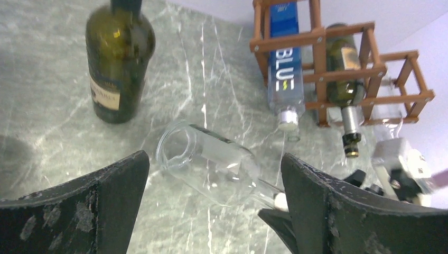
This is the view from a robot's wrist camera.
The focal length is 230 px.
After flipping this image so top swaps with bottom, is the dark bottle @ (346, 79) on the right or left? right
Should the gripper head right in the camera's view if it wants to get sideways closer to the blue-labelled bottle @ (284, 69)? yes
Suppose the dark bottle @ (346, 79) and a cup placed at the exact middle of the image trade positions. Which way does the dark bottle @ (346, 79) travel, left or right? left
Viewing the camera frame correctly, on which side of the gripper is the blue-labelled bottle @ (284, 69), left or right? right
